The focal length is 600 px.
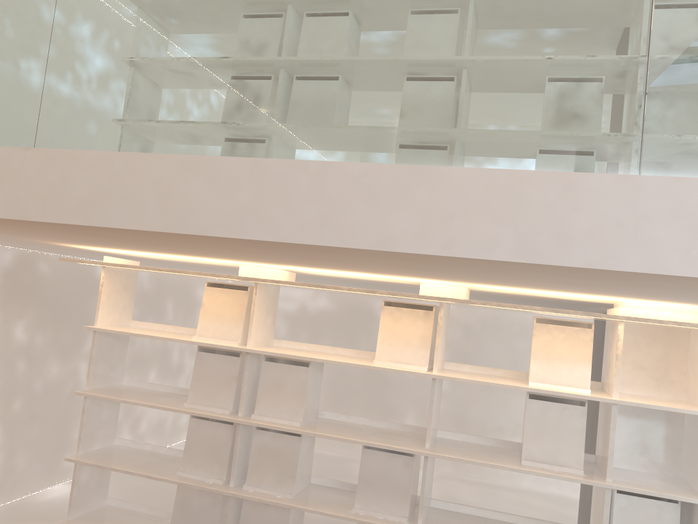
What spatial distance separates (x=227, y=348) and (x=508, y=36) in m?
1.89

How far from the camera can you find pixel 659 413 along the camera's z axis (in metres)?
2.66

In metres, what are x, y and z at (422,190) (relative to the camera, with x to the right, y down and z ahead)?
(0.18, -0.18, 1.50)

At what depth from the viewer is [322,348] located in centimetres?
312

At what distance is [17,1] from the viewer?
2.05 meters

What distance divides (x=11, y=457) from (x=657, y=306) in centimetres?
433

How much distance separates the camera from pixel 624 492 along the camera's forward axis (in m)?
2.67

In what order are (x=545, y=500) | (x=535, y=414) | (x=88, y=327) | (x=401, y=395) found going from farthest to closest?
1. (x=401, y=395)
2. (x=545, y=500)
3. (x=88, y=327)
4. (x=535, y=414)

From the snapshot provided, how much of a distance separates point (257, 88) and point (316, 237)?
0.53m

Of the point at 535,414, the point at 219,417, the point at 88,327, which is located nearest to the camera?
the point at 535,414

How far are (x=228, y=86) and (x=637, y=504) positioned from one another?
2.24 m

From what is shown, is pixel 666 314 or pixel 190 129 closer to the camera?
pixel 190 129

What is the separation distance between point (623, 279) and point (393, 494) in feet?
5.22

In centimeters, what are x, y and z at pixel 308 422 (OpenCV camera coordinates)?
(-20, 77, 291)

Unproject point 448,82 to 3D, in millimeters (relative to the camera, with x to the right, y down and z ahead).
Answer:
(269, -483, 1627)

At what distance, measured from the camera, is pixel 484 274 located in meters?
1.92

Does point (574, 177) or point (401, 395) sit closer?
point (574, 177)

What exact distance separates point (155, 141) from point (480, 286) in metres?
1.47

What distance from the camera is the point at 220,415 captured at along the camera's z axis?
113 inches

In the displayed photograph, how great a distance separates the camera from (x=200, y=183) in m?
1.67

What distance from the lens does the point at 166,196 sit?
1.69m

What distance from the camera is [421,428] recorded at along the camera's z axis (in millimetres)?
2945

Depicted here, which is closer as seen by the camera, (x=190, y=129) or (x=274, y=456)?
(x=190, y=129)
